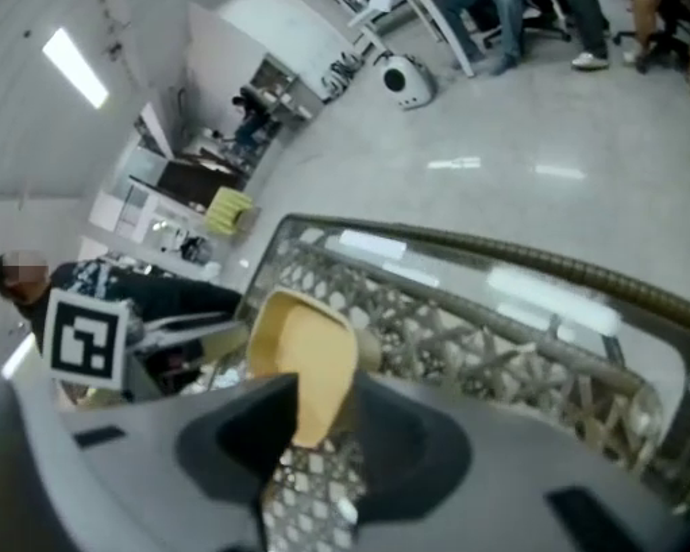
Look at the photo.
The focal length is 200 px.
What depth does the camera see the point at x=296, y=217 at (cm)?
38.8 centimeters.
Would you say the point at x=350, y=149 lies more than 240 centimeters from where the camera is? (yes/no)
No.
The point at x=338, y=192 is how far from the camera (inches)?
61.6 inches.
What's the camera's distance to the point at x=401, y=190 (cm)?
111.3 centimeters.
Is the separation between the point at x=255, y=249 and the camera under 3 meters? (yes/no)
Yes.
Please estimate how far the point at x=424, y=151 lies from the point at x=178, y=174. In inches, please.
276.2 inches.
